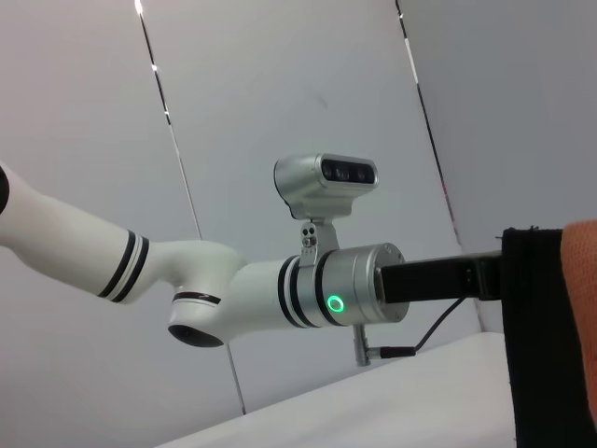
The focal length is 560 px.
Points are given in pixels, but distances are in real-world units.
The vector from pixel (571, 101) to pixel (175, 422) has a length of 650 millimeters.
The camera is separated from pixel (2, 63) by 768 millimeters.
The distance separating pixel (488, 412) and pixel (312, 148) is roughly 444 millimeters.
Looking at pixel (488, 412) and pixel (312, 148), the one further back is pixel (312, 148).
Seen from the camera, of pixel (175, 422) and pixel (571, 101) the further one is pixel (175, 422).
